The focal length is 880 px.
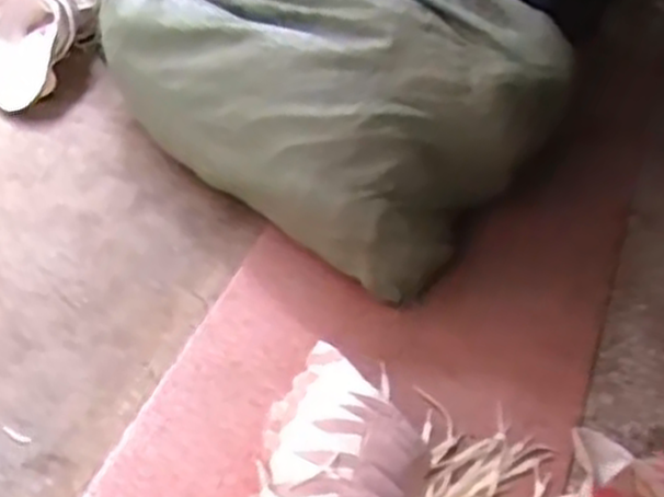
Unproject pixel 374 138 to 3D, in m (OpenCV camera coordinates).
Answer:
(0.056, -0.146, 1.160)

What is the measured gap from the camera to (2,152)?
143.8 cm

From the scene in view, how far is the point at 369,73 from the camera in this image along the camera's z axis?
117.5 cm

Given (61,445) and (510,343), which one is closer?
(61,445)

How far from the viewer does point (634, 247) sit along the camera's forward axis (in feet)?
4.760

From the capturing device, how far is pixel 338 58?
1176mm

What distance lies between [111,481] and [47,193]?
57.2 centimetres

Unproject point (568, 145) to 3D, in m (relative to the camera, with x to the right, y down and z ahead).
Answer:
(0.388, -0.171, 1.455)

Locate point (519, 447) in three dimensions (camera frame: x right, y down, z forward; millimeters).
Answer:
(237, 250, 1141)

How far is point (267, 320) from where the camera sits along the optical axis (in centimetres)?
121.7

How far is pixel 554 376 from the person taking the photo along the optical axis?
124.5 cm

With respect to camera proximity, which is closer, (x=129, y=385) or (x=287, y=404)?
(x=287, y=404)

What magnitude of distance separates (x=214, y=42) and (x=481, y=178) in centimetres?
43.8

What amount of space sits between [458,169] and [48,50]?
0.768 meters

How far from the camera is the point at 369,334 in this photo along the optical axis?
1.233m

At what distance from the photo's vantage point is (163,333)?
48.17 inches

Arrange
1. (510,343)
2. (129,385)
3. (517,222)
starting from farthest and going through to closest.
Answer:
(517,222) > (510,343) > (129,385)

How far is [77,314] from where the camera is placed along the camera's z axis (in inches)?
47.71

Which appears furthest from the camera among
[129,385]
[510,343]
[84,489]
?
[510,343]

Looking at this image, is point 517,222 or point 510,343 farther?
point 517,222

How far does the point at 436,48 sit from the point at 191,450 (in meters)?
0.607

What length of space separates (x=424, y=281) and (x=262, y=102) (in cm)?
34.9

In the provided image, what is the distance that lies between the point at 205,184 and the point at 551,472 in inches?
26.62
